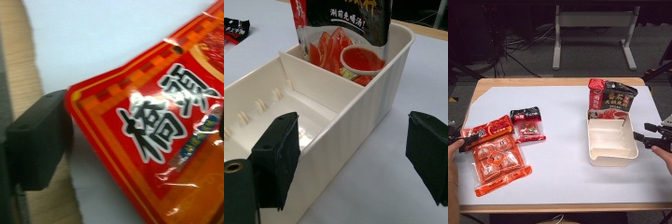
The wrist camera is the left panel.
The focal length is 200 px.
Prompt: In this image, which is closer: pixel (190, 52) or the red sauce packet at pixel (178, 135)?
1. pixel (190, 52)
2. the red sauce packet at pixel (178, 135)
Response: 2.

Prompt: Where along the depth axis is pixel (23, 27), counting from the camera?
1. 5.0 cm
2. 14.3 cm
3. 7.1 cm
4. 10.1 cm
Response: 2.

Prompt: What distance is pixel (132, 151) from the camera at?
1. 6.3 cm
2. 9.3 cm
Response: 2.

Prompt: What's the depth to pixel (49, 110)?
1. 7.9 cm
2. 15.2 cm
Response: 1.

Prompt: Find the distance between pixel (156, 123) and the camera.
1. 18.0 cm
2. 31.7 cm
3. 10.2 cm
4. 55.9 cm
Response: 3.

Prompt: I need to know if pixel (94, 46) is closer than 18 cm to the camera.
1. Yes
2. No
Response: 1.

